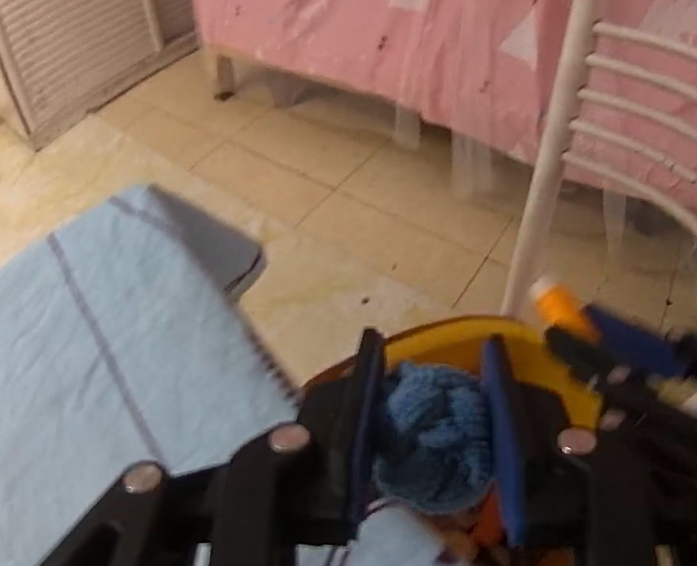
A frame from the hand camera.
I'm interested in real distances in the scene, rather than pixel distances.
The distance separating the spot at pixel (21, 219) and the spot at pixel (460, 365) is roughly 175.0 cm.
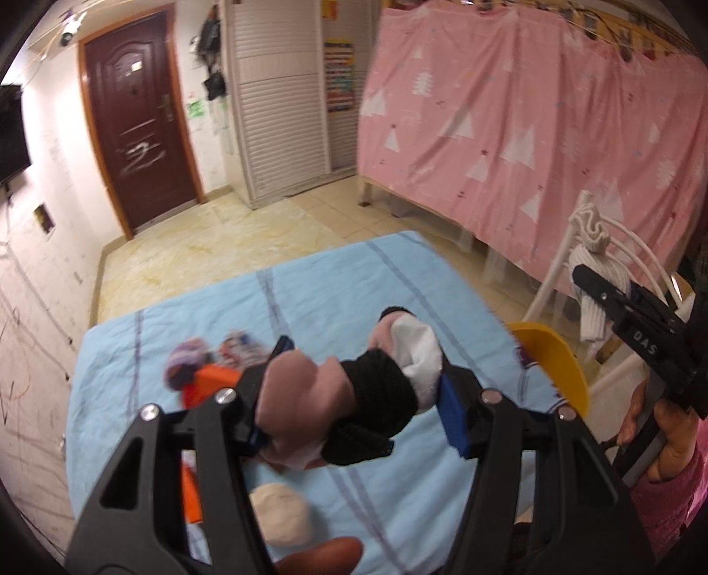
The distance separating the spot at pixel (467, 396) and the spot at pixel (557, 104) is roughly 135.7 cm.
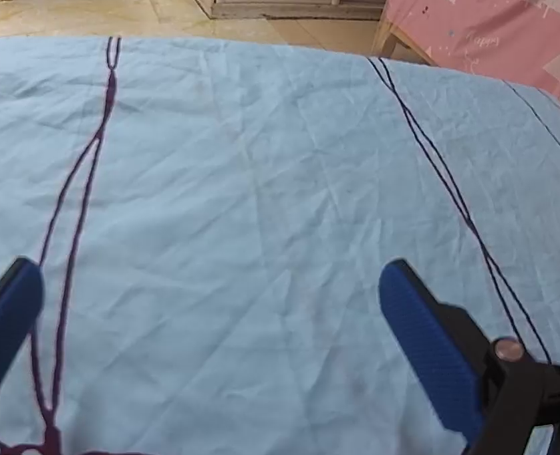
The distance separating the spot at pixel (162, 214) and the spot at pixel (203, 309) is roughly 5.0 cm.
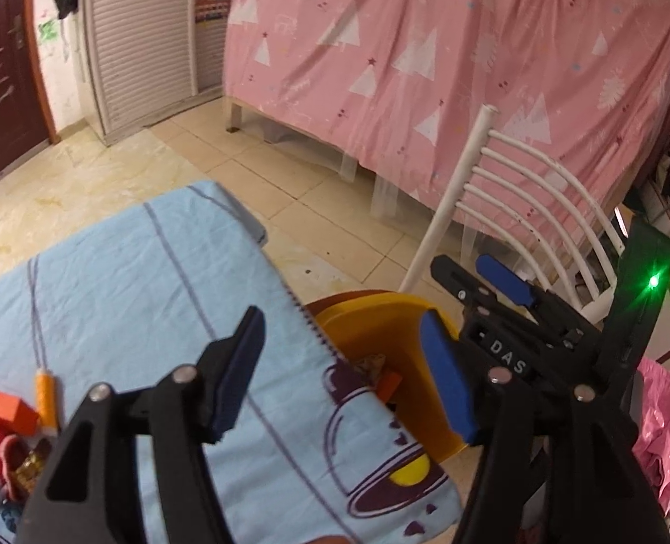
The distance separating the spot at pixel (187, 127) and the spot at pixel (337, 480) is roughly 213.8 cm.
